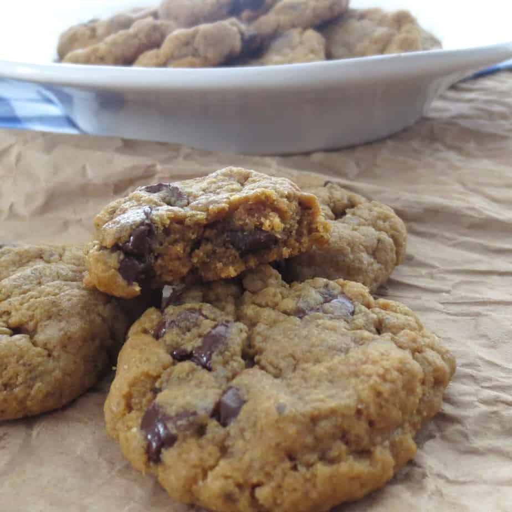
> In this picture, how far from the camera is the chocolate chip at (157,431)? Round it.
20 centimetres
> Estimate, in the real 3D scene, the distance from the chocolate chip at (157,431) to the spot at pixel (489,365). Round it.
9 centimetres
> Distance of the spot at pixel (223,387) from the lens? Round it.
21 centimetres
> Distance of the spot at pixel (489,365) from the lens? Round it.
24 centimetres
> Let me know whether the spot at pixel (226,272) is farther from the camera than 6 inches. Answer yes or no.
yes
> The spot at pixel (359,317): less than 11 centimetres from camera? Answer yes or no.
no
